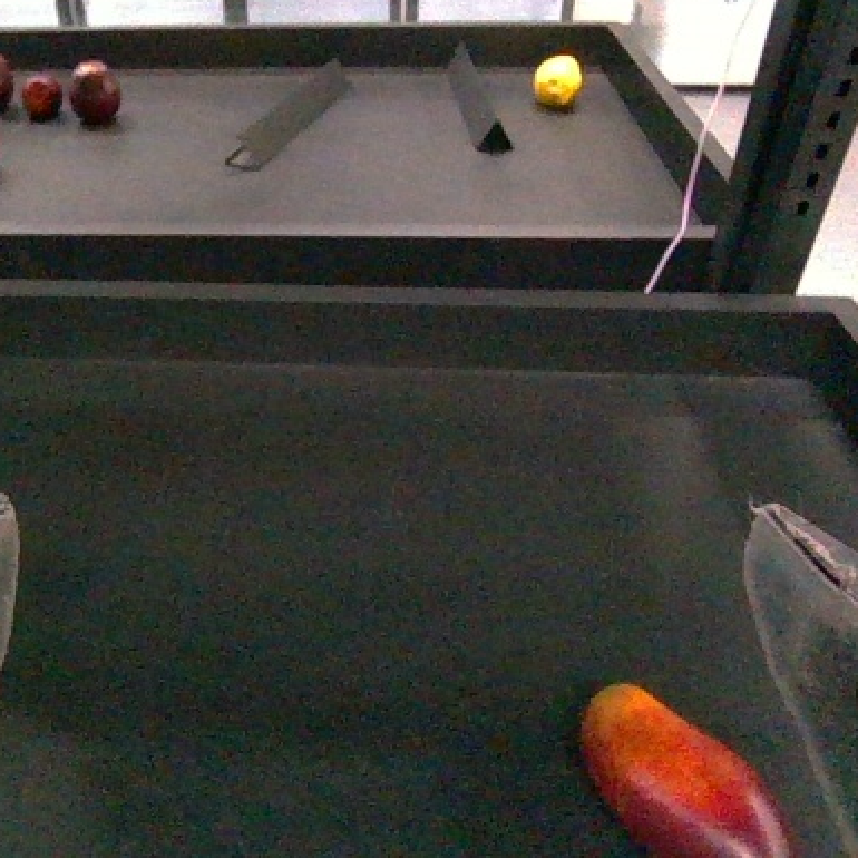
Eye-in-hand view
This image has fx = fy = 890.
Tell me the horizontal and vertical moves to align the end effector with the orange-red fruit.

right: 17.5cm, then down: 33.5cm

